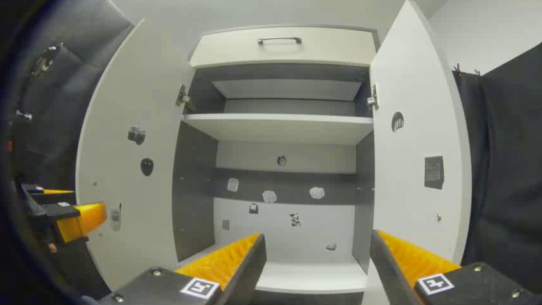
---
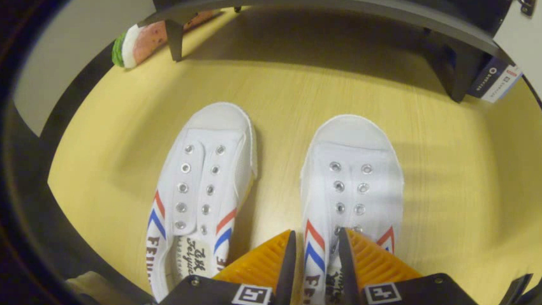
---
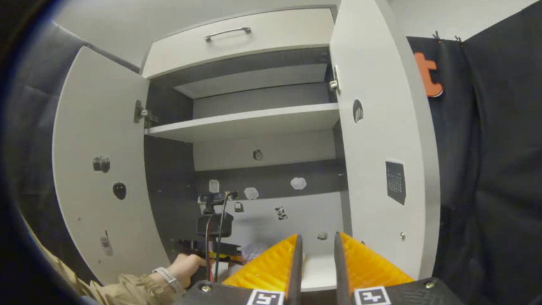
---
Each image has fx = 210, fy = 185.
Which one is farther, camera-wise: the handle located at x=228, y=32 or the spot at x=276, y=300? Probably the handle located at x=228, y=32.
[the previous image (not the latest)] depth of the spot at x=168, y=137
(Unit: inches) 9.2 inches, roughly.
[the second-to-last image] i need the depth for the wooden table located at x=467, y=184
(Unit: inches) Estimated at 5.6 inches.
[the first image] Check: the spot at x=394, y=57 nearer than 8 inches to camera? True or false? false
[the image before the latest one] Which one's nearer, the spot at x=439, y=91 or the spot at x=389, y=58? It's the spot at x=439, y=91.
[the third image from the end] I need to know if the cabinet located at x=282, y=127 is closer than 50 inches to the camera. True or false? true
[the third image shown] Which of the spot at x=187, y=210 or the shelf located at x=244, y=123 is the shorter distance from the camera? The nearer one is the shelf located at x=244, y=123.
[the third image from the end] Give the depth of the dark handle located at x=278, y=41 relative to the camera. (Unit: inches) 19.3 inches, roughly.
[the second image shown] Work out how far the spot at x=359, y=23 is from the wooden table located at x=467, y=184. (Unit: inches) Best guess: 15.4 inches.
